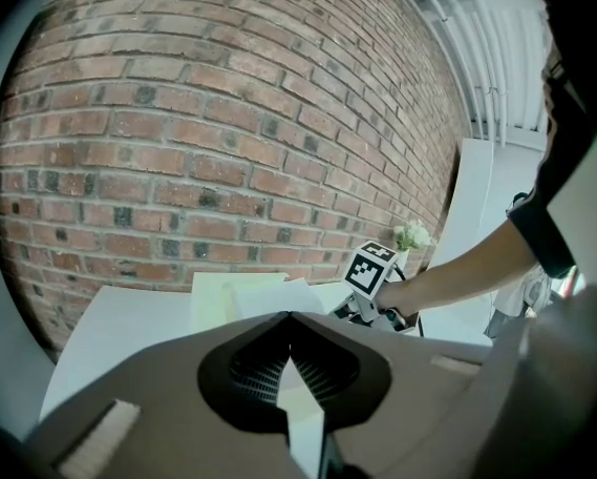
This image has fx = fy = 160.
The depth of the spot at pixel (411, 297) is 22.5 centimetres.
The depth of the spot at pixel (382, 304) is 25.1 centimetres.
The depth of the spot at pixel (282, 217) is 38.8 centimetres.
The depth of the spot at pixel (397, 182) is 58.1 centimetres.
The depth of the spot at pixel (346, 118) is 36.7 centimetres.
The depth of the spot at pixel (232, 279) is 36.9 centimetres.
